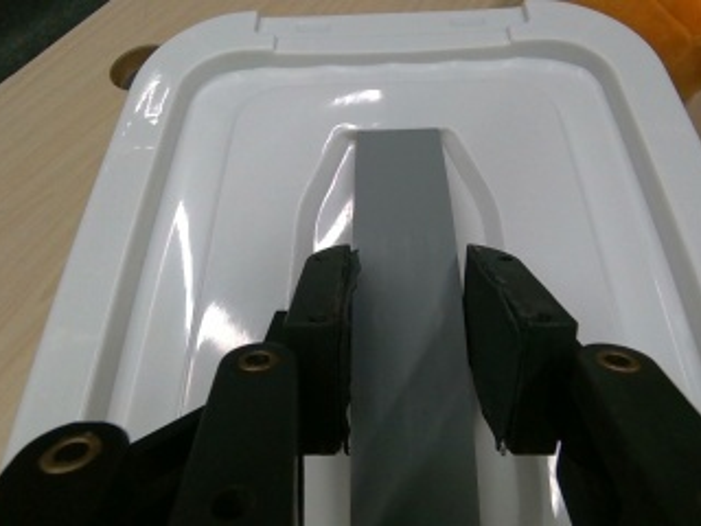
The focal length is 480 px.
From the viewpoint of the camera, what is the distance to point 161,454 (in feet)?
0.208

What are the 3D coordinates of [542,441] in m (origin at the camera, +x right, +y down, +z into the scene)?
(0.032, 0.030, 0.078)

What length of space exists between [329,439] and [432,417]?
0.023 metres

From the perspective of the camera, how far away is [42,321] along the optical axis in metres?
0.268

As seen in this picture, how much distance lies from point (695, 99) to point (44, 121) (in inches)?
17.91

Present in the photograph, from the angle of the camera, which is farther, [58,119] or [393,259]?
[58,119]

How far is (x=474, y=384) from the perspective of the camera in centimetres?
9.6

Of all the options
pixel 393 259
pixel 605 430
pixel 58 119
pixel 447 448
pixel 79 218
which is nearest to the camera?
pixel 605 430

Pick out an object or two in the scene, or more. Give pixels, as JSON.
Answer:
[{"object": "grey handle strip", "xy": [401, 207]}]

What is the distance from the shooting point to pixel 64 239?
29.3 centimetres

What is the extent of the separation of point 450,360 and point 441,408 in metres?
0.010

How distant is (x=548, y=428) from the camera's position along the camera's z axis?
0.253 feet

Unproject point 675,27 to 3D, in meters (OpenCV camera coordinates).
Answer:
(0.175, -0.127, 0.247)

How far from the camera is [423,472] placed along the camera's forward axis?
8.9 cm

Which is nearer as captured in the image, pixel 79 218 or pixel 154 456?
pixel 154 456

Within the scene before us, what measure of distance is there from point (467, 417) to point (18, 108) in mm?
396

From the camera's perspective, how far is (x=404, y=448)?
0.091 m

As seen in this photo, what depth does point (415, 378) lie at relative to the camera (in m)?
0.097
